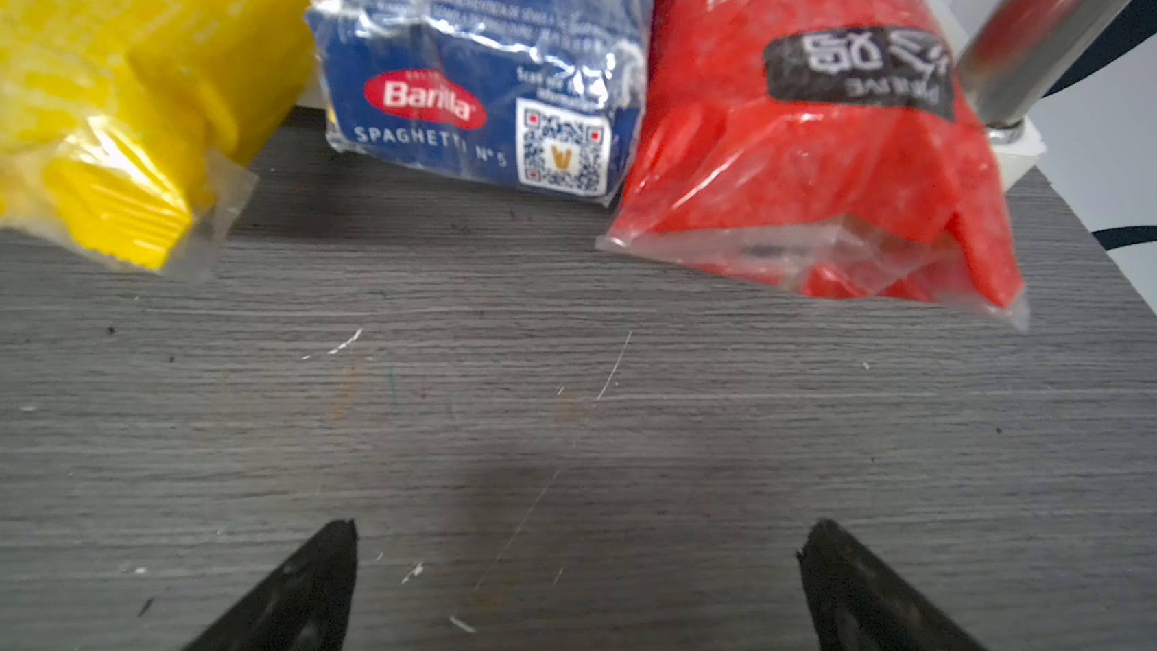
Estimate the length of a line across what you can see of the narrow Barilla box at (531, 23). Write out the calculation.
Physical size ≈ 6.3 cm
Edge pixels: (316, 2), (650, 35)
Size in pixels = √((650 - 316)² + (35 - 2)²) = 336 px
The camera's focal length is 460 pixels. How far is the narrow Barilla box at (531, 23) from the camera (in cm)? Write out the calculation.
Depth = focal length · physical size / size in pixels = 460 · 6.3 / 336 = 8.6 cm
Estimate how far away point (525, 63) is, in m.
0.086
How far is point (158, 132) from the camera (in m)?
0.085
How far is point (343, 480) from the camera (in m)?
0.134
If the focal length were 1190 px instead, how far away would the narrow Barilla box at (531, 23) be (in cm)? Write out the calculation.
Depth = focal length · physical size / size in pixels = 1190 · 6.3 / 336 = 22.3 cm
